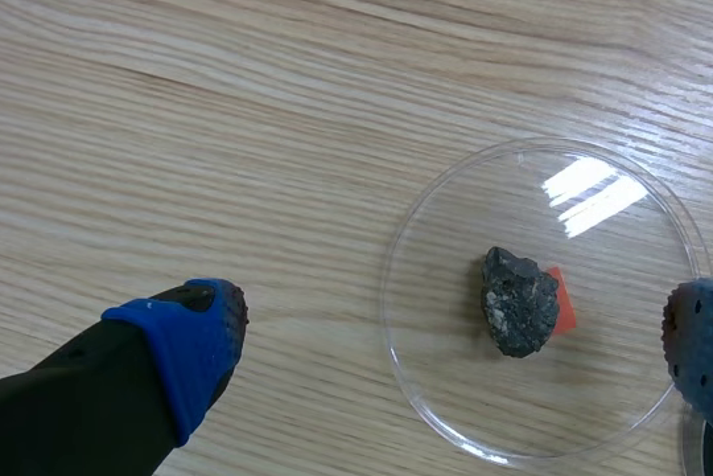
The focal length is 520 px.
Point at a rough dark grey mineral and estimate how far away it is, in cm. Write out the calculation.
Pixel: (519, 295)
Opposite edges: (520, 258), (520, 357)
Span in the image = 357 - 258 = 99 px
Physical span: about 2.8 cm
Distance = focal length * physical span / span in the image = 520 * 2.8 / 99 = 14.7 cm
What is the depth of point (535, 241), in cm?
15.9
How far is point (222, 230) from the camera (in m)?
0.16
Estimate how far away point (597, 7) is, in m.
0.16
